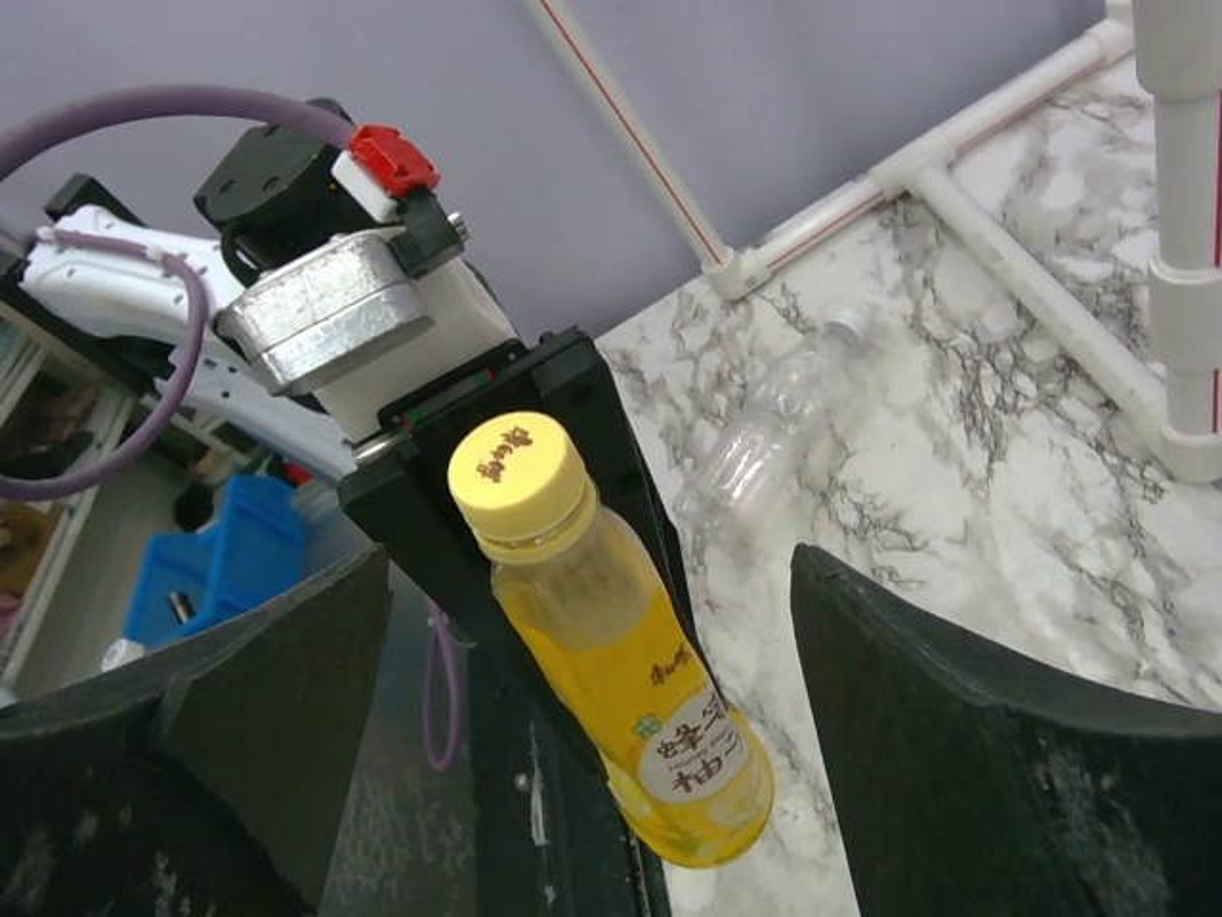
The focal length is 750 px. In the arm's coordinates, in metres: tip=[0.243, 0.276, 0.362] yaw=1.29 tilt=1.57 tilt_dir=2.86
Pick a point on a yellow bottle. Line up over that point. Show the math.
Yellow bottle: pixel (579, 587)
Going straight down, the gripper lands at: (962, 879)
Gap right in the picture ≈ -0.019 m
Gap up in the picture ≈ 0.012 m
Picture right, in the arm's axes = (cos(yaw), sin(yaw)) = (cos(1.29), sin(1.29)) = (0.277, 0.961)
Picture up, in the arm's axes = (-sin(yaw), cos(yaw)) = (-0.961, 0.277)
Move = gap right · picture right + gap up · picture up = -0.019 · (0.277, 0.961) + 0.012 · (-0.961, 0.277) = (-0.017, -0.015) m
Target = tip + move = (0.243, 0.276) + (-0.017, -0.015) = (0.226, 0.261) m
Length of the move = √((-0.017)² + (-0.015)²) = 0.023 m
Lined up already (within 0.02 m)? 0.023 ≥ 0.02, so no
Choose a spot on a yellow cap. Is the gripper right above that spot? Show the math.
Yellow cap: pixel (520, 482)
Going straight down, the gripper lands at: (962, 879)
Gap right in the picture ≈ -0.013 m
Gap up in the picture ≈ 0.020 m
Picture right, in the arm's axes = (cos(yaw), sin(yaw)) = (cos(1.29), sin(1.29)) = (0.277, 0.961)
Picture up, in the arm's axes = (-sin(yaw), cos(yaw)) = (-0.961, 0.277)
Move = gap right · picture right + gap up · picture up = -0.013 · (0.277, 0.961) + 0.020 · (-0.961, 0.277) = (-0.023, -0.007) m
Target = tip + move = (0.243, 0.276) + (-0.023, -0.007) = (0.220, 0.269) m
Length of the move = √((-0.023)² + (-0.007)²) = 0.024 m
Lined up (within 0.02 m)? 0.024 ≥ 0.02, so no
